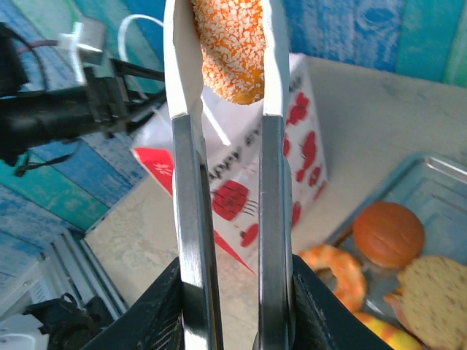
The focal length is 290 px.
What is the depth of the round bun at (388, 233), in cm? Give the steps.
Real size ≈ 9.1 cm
Endpoints: (366, 256), (411, 211)
Apparent size = √((411 − 366)² + (256 − 211)²) = 64 px
Depth = focal length × real size / apparent size = 290 × 9.1 / 64 = 41.2 cm
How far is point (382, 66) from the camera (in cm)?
64.3
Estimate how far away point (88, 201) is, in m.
0.69
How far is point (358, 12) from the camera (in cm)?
59.4
